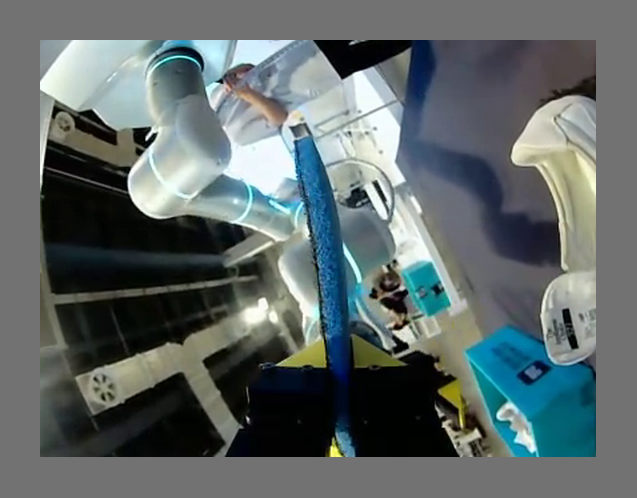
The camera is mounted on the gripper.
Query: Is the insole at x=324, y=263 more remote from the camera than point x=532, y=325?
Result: No
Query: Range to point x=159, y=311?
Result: 4.63 metres
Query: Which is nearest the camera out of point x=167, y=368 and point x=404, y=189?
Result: Point x=404, y=189
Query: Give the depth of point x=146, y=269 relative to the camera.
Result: 4.68 metres
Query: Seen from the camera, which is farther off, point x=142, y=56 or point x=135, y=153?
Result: Point x=135, y=153
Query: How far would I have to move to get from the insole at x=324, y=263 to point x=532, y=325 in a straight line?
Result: 0.61 metres
